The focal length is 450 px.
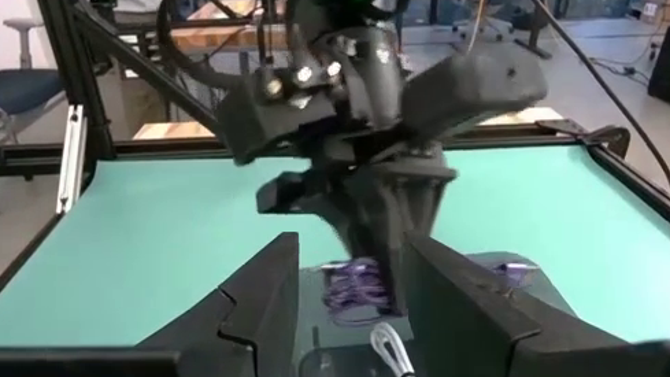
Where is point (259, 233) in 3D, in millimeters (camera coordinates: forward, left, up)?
(503, 86, -51)

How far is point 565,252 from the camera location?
1.527 feet

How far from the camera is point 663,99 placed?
9.876 feet

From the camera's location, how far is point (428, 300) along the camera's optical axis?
0.087 meters

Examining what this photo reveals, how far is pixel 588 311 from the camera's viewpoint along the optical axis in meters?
0.400

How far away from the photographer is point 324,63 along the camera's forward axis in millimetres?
215

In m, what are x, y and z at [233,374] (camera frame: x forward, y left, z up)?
(0.051, 0.012, -0.021)

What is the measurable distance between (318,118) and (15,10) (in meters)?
3.040

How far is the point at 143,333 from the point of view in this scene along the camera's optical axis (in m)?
0.384

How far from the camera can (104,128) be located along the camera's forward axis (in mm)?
623

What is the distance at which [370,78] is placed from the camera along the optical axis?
226mm

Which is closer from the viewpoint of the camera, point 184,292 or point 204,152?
point 184,292

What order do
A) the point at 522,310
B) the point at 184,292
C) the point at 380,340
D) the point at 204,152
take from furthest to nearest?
1. the point at 204,152
2. the point at 184,292
3. the point at 380,340
4. the point at 522,310

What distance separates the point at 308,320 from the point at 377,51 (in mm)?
223

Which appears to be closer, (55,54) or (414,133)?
(414,133)

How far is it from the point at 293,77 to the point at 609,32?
512.3cm

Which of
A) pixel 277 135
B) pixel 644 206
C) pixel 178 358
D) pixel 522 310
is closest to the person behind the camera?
pixel 178 358

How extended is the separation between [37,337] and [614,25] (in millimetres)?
5419

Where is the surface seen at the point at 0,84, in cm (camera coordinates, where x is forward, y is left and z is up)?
(204.8, 160.6, 50.0)

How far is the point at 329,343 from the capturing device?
369mm

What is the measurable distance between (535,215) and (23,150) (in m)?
0.739

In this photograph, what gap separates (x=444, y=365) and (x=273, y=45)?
154.4 cm

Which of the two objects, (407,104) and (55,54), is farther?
(55,54)
